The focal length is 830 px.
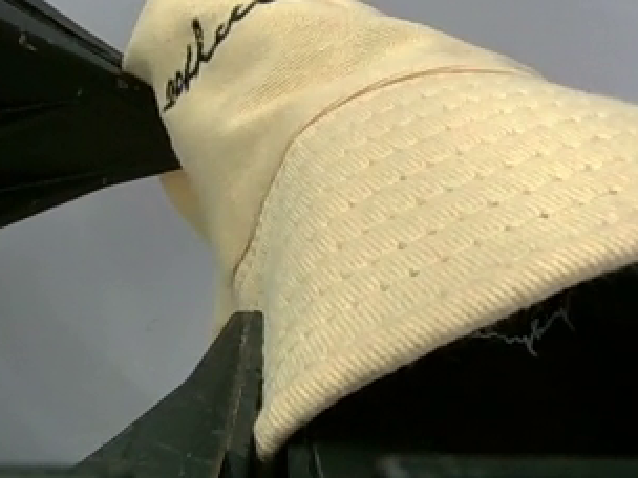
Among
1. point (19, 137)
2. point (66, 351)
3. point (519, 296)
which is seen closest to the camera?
point (519, 296)

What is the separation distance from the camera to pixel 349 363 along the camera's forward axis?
89 mm

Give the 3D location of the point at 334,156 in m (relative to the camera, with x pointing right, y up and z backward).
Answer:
(0.002, 0.013, -0.125)

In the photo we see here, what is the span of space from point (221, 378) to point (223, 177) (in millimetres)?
57

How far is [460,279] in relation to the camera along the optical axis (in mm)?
90

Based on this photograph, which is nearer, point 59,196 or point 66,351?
point 59,196

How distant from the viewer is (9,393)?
2.310 feet

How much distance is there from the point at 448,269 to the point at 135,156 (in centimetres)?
13.9

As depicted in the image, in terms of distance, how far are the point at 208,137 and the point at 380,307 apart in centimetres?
7.9

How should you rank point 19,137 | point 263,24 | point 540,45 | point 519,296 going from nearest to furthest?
point 519,296
point 263,24
point 19,137
point 540,45

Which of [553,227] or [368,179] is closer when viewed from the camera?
[553,227]

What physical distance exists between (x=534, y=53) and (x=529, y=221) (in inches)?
16.91

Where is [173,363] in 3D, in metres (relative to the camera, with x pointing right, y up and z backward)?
(-0.118, -0.100, -0.666)

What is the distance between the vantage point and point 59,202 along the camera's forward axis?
210 mm

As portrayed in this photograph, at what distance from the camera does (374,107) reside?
129mm

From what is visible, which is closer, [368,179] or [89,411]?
[368,179]

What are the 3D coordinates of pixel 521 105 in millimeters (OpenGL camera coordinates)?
(28, 18, -115)

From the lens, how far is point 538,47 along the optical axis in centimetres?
49.2

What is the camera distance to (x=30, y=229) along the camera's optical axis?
1.964 ft

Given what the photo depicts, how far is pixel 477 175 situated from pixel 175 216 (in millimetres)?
494

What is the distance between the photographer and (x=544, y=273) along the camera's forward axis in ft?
0.281

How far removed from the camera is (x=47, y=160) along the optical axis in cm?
20.6

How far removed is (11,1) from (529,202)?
0.478 feet
